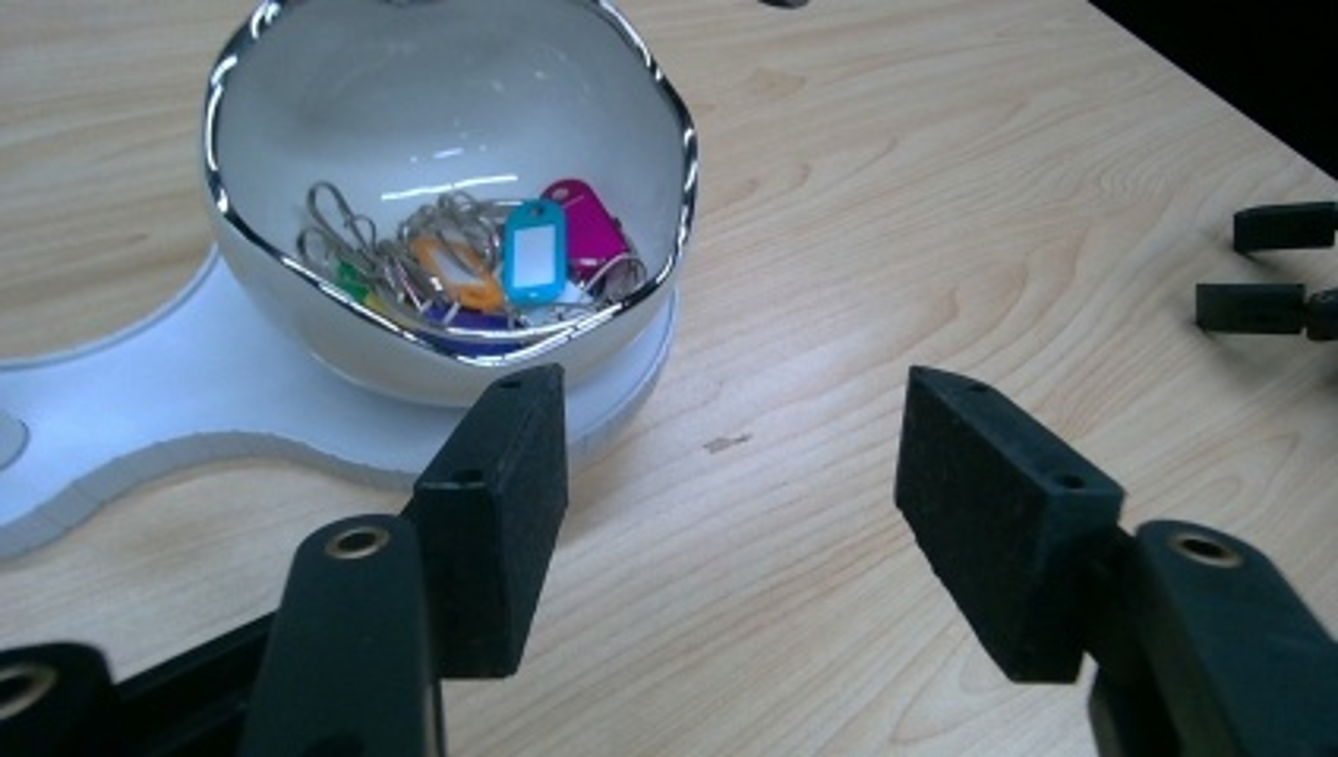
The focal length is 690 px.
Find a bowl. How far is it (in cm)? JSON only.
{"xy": [405, 108], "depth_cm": 22.6}
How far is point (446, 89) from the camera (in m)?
0.227
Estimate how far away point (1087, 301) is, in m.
0.328
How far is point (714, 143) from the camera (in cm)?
34.3
